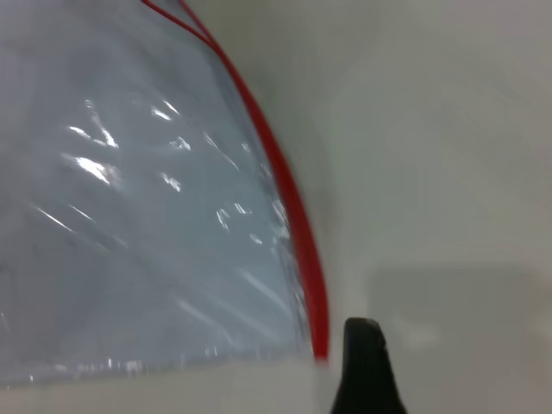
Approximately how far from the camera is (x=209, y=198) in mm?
329

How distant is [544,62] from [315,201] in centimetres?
16.0

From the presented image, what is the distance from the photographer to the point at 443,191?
312 mm

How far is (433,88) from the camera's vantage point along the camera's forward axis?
1.060 feet

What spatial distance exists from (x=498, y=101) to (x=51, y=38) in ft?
0.969

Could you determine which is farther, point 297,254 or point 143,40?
point 143,40

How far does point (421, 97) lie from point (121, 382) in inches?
9.90

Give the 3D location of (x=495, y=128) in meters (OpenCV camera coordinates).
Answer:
(0.133, -0.050, 0.314)

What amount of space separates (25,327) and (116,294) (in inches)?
2.46

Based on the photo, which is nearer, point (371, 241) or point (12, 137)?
point (371, 241)

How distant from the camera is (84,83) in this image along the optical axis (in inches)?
13.95

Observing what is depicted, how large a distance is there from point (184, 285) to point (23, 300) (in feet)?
0.344

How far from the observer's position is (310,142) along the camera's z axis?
1.073ft

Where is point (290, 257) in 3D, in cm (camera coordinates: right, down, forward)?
(1.1, 2.8, 31.6)

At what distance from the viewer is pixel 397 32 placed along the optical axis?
332mm

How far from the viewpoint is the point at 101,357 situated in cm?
32.2

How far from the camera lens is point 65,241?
13.30 inches

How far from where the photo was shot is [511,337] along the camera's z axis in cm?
29.3

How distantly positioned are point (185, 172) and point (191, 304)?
0.271ft

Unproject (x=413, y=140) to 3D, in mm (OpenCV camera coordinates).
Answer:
(86, -43, 319)
